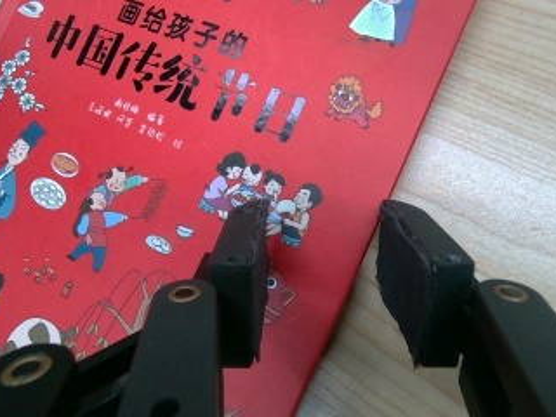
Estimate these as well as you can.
Seen from the camera, the spot at [7, 198] lies at a depth of 14 centimeters.
The range from the camera to the spot at [351, 153] is 10 centimeters.
From where the picture was taken, the spot at [202, 205] is about 11 centimeters away.
